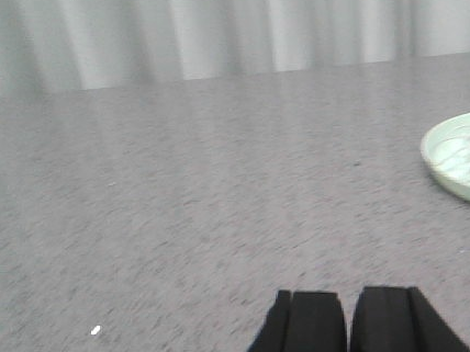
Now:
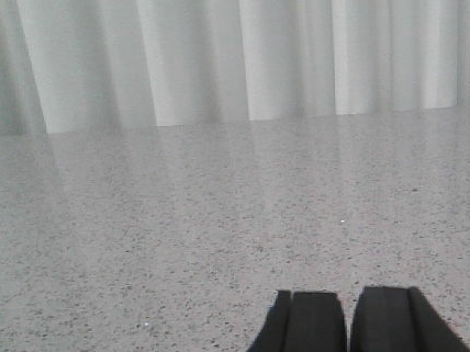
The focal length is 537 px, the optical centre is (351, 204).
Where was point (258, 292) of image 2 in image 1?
[206, 289]
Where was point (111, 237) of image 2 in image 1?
[48, 231]
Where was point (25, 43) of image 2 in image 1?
out of view
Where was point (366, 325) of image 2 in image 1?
on the gripper
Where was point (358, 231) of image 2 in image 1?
[303, 215]
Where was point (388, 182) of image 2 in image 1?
[330, 155]
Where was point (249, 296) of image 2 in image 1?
[197, 295]
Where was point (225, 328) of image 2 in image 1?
[176, 331]
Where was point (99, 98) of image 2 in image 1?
[16, 60]
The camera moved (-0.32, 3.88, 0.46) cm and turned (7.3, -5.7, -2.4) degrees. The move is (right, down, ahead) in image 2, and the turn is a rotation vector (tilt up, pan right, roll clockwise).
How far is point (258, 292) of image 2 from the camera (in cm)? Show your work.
Same point in image 1: (206, 289)
Lens distortion: small
Corrected for the turn = (206, 289) rotated by (-7.3, 5.7, 2.4) degrees = (254, 353)
Disparity in y = 353 - 292 = 61 px
Pixels from centre = 353 - 204 = 149 px
Depth = (focal length * move down - pixels from centre * move ahead) / disparity = (537 * 3.88 - 149 * 0.46) / 61 = (2083.56 - 68.54) / 61 = 2015.02 / 61 = 33.0 cm
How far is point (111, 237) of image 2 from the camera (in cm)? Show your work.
Same point in image 1: (48, 231)
Lens distortion: small
Corrected for the turn = (48, 231) rotated by (-7.3, 5.7, 2.4) degrees = (109, 286)
Disparity in y = 286 - 237 = 49 px
Pixels from centre = 286 - 204 = 82 px
Depth = (focal length * move down - pixels from centre * move ahead) / disparity = (537 * 3.88 - 82 * 0.46) / 49 = (2083.56 - 37.72) / 49 = 2045.84 / 49 = 41.8 cm
